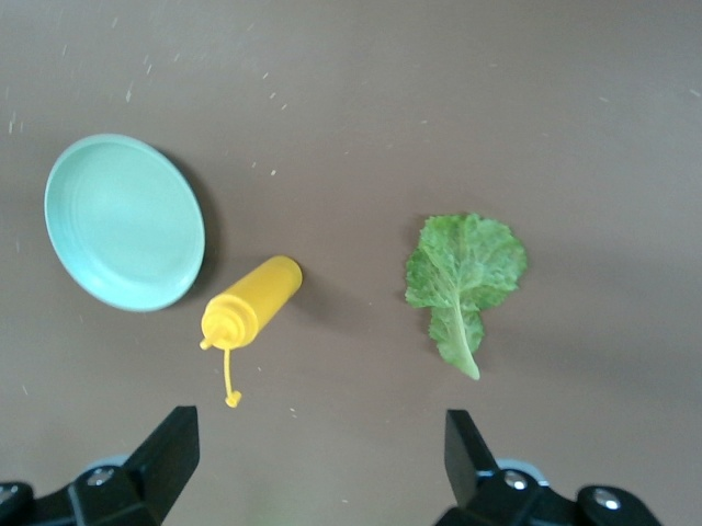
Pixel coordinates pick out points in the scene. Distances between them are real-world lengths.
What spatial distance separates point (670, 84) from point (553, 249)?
0.561ft

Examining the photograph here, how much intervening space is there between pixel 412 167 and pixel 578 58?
17.3 centimetres

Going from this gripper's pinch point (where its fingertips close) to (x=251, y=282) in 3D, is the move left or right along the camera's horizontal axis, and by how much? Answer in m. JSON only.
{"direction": "left", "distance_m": 0.083}

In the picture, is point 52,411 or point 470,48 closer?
point 470,48

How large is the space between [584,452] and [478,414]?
126 millimetres

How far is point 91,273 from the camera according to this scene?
0.52m

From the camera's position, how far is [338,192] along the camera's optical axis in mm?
448

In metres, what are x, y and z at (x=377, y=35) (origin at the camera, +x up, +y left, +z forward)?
(0.216, -0.023, 0.397)

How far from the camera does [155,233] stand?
49.8cm

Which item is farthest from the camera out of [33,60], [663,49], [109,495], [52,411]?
[52,411]

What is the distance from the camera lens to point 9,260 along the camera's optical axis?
1.818 ft

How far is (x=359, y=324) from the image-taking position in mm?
488

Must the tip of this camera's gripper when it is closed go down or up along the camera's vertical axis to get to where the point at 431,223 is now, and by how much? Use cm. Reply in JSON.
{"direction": "up", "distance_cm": 10.1}

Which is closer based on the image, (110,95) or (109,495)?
(109,495)

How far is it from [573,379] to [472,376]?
0.12 metres

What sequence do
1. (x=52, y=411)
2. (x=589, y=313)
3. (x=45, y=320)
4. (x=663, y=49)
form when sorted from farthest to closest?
(x=52, y=411) > (x=45, y=320) > (x=589, y=313) > (x=663, y=49)

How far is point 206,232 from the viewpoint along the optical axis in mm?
489

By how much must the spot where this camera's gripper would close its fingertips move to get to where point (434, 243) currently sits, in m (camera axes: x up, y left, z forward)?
(0.081, -0.091, 0.258)

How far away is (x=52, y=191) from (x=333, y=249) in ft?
1.09

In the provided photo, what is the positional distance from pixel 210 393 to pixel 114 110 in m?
0.36

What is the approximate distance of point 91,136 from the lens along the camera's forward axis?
1.486ft

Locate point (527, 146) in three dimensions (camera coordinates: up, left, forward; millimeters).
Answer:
(113, -165, 402)

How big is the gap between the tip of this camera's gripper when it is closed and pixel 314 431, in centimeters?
41.2

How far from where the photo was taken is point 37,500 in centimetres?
10.4

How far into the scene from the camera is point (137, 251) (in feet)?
1.67

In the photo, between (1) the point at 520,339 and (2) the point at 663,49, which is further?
(1) the point at 520,339

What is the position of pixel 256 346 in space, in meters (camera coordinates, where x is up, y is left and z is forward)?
(-0.101, 0.120, 0.522)
